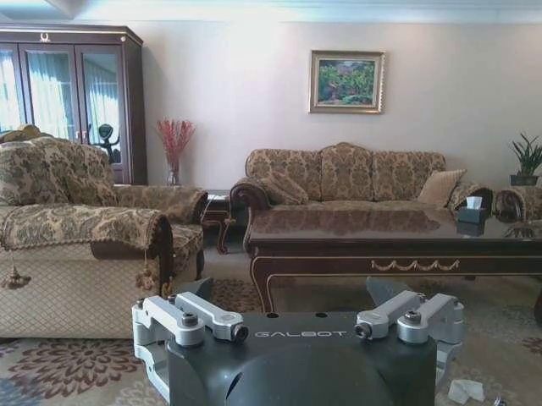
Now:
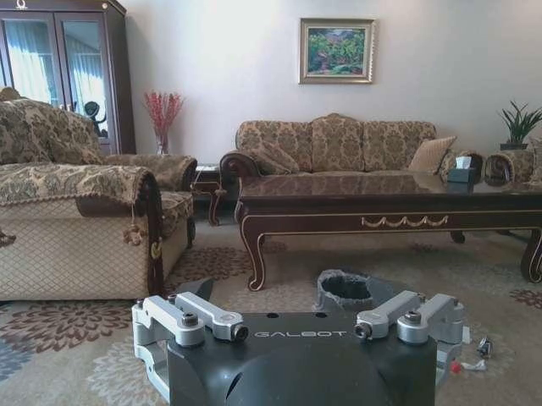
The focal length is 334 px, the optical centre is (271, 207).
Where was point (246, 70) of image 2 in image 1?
[257, 99]
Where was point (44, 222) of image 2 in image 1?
[58, 262]
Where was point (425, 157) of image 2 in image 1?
[434, 189]
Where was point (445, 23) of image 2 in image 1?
[455, 56]
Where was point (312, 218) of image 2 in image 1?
[322, 260]
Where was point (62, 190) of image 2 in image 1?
[77, 234]
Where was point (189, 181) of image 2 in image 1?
[199, 212]
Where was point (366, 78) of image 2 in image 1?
[375, 108]
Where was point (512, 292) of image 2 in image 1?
[526, 340]
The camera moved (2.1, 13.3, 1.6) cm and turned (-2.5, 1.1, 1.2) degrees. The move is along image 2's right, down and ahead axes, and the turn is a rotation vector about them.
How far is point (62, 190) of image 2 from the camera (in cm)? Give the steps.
In image 1: (77, 234)
Lens distortion: small
Without the rotation = (77, 234) rotated by (2.5, -1.1, -1.2) degrees = (69, 224)
Shift in y = 224 - 190 = 34 px
Pixels from centre = 224 - 207 = 17 px
Depth = (focal length × move down - pixels from centre × move ahead) / shift = (334 × 13.3 - 17 × 1.6) / 34 = (4442.2 - 27.2) / 34 = 4415 / 34 = 129.9 cm
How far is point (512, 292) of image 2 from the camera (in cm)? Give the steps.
In image 1: (526, 340)
Lens distortion: small
Without the rotation = (526, 340) rotated by (2.5, -1.1, -1.2) degrees = (515, 317)
Shift in y = 317 - 292 = 25 px
Pixels from centre = 317 - 207 = 110 px
Depth = (focal length × move down - pixels from centre × move ahead) / shift = (334 × 13.3 - 110 × 1.6) / 25 = (4442.2 - 176) / 25 = 4266.2 / 25 = 170.6 cm
